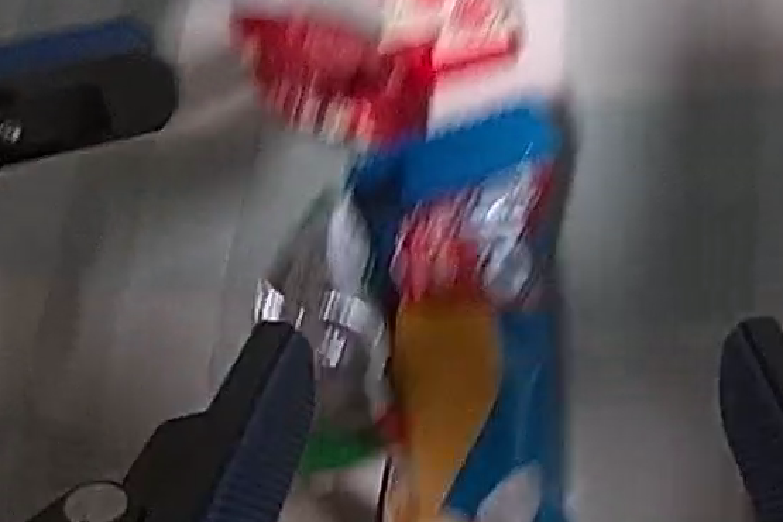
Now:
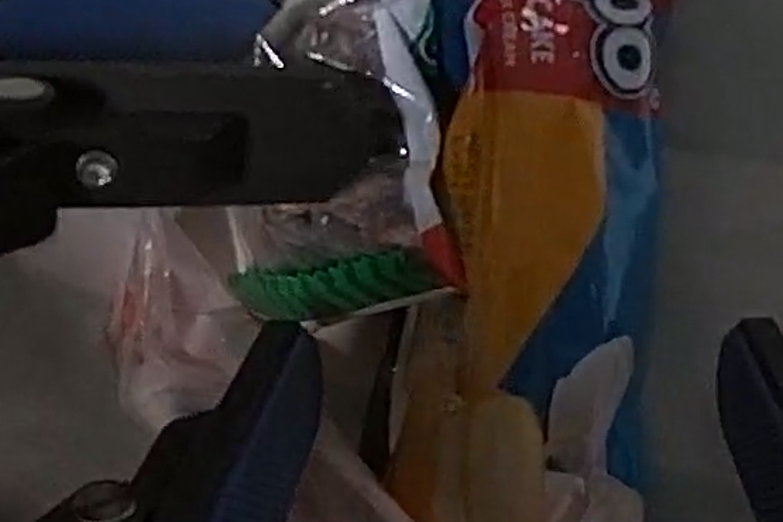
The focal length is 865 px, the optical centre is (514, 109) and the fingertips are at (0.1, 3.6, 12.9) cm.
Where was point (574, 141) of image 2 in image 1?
[476, 334]
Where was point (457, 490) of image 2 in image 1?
out of view
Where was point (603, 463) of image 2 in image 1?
out of view
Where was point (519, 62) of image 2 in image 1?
[434, 281]
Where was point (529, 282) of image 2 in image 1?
[453, 435]
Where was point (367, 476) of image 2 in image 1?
out of view
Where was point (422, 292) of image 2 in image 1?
[384, 449]
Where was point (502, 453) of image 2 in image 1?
out of view
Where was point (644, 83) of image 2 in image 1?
[525, 283]
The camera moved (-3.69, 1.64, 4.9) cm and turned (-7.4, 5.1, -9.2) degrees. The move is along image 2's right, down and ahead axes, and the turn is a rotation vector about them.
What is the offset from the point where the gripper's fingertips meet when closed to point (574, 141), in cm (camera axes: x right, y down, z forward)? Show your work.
Same point in image 1: (476, 334)
Lens distortion: small
With the camera's turn undone = (476, 334) rotated by (7.4, -5.1, 9.2) degrees = (374, 205)
Parallax in x = 374 - 574 = -200 px
Pixels from centre = 374 - 514 = -140 px
Depth = (focal length × move right - pixels from centre × move ahead) / parallax = (865 × (-3.69) - (-140) × 4.9) / (-200) = (-3191.85 - (-686)) / (-200) = -2505.85 / (-200) = 12.5 cm
Right of the camera = (x - centre x) × depth / focal length = (574 - 514) × 12.5 / 865 = 0.9 cm
Down from the camera = (y - centre y) × depth / focal length = (141 - 109) × 12.5 / 865 = 0.5 cm
From the fingertips = (right, down, depth) - fingertips = (0.9, 0.5, 12.5) - (0.1, 3.6, 12.9) = (0.8, -3.1, -0.4) cm
Between the fingers? no
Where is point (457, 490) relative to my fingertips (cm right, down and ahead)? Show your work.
Same point in image 1: out of view, so can't triangulate
Estimated depth ≈ 11.0 cm
Right of the camera ≈ -0.8 cm
Down from the camera ≈ 5.2 cm
From the fingertips = (right, down, depth) - fingertips = (-0.8, 5.2, 11.0) - (0.1, 3.6, 12.9) = (-0.9, 1.6, -1.9) cm
Between the fingers? maybe
